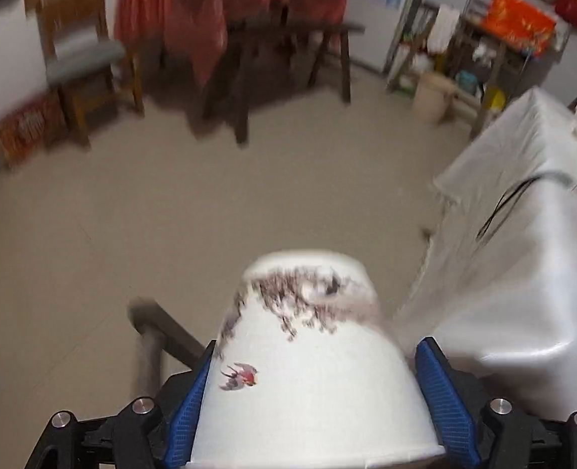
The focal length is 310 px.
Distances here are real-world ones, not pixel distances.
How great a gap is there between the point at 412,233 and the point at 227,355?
113.4 cm

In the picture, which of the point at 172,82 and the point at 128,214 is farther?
the point at 172,82

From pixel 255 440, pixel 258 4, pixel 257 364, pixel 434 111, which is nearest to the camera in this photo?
pixel 255 440

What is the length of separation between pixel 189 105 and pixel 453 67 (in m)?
1.692

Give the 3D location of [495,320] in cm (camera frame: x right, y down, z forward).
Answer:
(10.3, 4.2, 12.5)

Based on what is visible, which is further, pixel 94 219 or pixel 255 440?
pixel 94 219

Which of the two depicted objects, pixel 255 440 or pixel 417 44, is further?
pixel 417 44

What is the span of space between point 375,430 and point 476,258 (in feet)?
0.748

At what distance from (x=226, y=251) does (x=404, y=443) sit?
93.9 cm

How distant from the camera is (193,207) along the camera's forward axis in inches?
42.16

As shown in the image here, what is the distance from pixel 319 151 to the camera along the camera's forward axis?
1.354 meters

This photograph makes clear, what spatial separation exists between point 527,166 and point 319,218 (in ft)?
2.830

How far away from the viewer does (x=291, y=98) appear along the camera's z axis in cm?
165.6

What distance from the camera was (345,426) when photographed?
0.061 meters

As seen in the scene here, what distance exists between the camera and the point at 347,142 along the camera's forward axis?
4.698 ft

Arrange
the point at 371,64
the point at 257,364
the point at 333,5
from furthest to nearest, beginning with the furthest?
1. the point at 371,64
2. the point at 333,5
3. the point at 257,364

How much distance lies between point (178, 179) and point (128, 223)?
267mm

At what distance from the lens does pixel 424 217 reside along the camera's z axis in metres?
1.172

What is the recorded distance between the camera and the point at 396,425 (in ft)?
0.206

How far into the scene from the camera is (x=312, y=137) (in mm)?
1422

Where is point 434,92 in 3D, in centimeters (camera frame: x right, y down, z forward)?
(84.1, -87.6, 156.3)

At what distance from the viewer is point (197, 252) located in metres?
0.956

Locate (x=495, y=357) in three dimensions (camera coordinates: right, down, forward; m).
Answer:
(0.086, 0.051, 0.101)
